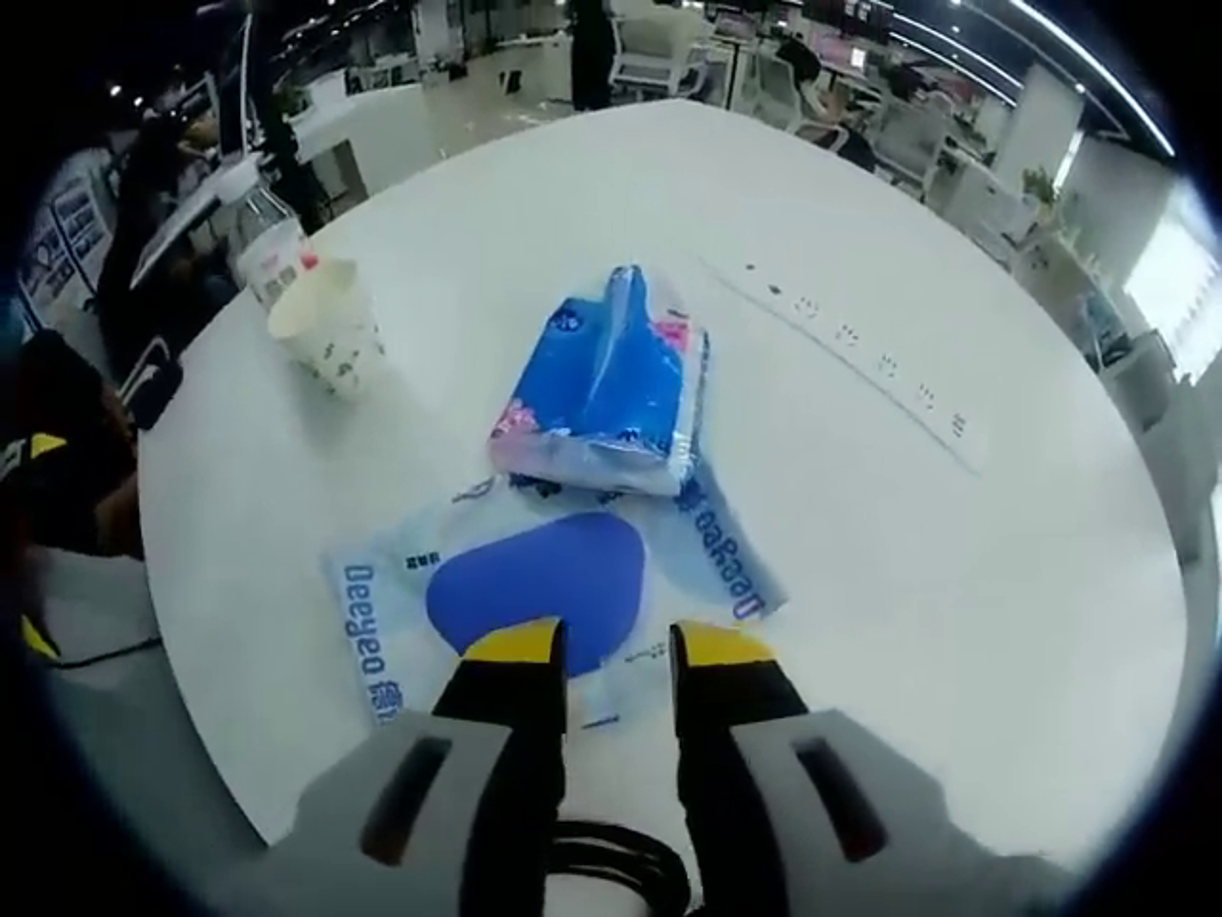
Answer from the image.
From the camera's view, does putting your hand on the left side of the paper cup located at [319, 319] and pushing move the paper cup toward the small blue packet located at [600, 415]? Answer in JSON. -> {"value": "yes"}
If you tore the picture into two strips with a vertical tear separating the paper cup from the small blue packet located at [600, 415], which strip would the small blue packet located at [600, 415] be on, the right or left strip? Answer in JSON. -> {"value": "right"}
